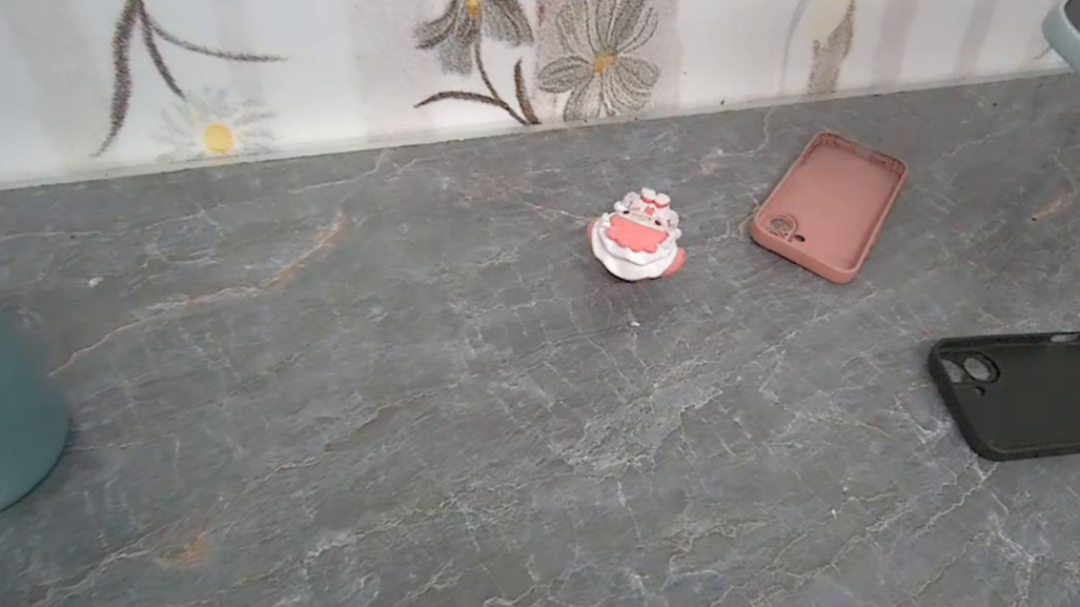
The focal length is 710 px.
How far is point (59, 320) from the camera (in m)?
0.373
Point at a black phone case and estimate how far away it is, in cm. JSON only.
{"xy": [1079, 391], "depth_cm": 40.8}
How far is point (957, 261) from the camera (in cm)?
47.7
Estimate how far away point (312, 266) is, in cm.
41.7
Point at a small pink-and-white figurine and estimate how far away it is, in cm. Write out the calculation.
Pixel: (637, 229)
Opposite edges: (591, 247), (678, 226)
Apparent size = sqrt((678 - 591)**2 + (247 - 226)**2) = 89 px
True size ~ 5.3 cm
Distance from the camera = focal length * true size / apparent size = 710 * 5.3 / 89 = 42.3 cm
